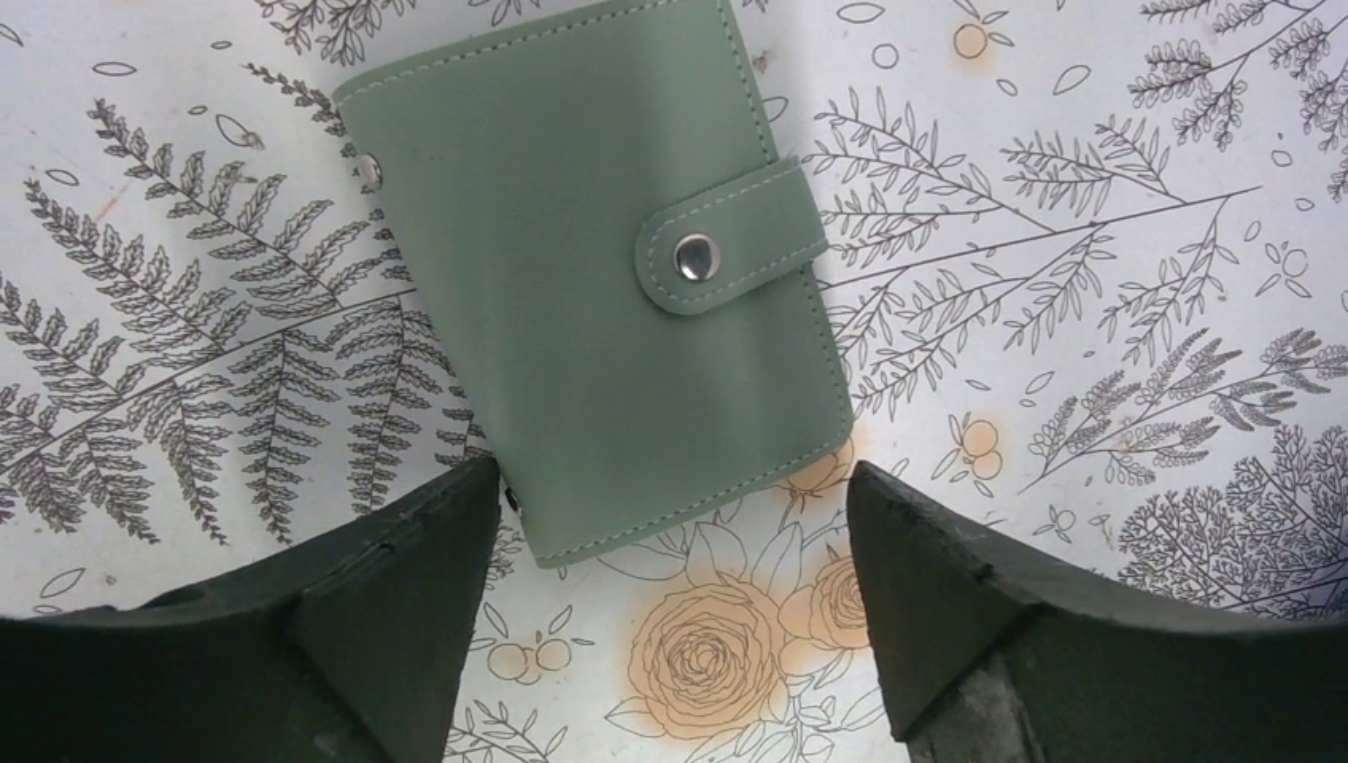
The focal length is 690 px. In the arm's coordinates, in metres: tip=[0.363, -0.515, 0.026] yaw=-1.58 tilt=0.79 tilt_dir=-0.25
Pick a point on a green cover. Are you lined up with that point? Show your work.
Green cover: at (563, 135)
Where the gripper would land if lowered straight down: (667, 474)
Gap right in the image ~ -0.022 m
Gap up in the image ~ 0.070 m
Image right, in the arm's axes = (cos(yaw), sin(yaw)) = (cos(-1.58), sin(-1.58)) = (-0.009, -1.000)
Image up, in the arm's axes = (-sin(yaw), cos(yaw)) = (1.000, -0.009)
Move = gap right * image right + gap up * image up = -0.022 * (-0.009, -1.000) + 0.070 * (1.000, -0.009) = (0.070, 0.021) m
New position = tip + move = (0.363, -0.515) + (0.070, 0.021) = (0.433, -0.494) m
Distance to move = sqrt(0.070**2 + 0.021**2) = 0.073 m
Lined up (within 0.02 m)? 0.073 >= 0.02, so no
